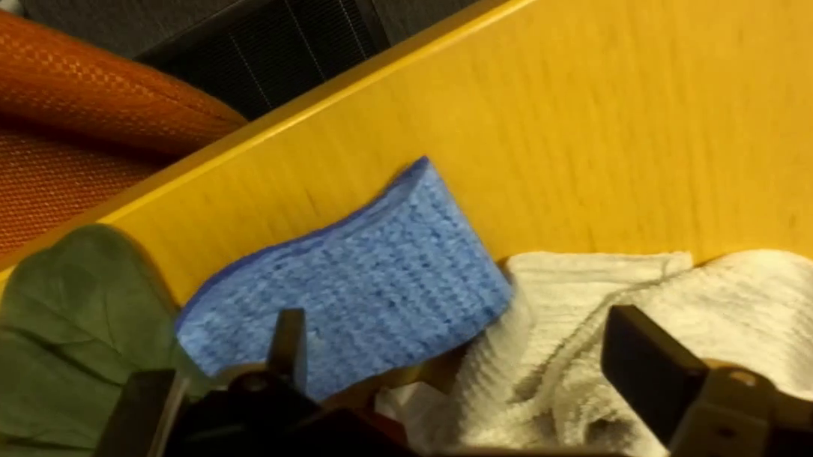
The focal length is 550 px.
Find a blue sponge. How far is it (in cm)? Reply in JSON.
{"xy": [391, 276], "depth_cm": 19.0}
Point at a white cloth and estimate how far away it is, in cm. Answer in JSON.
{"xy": [747, 308], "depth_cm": 23.4}
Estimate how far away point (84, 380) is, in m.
0.19
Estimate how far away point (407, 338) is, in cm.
19.8
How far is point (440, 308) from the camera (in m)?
0.20
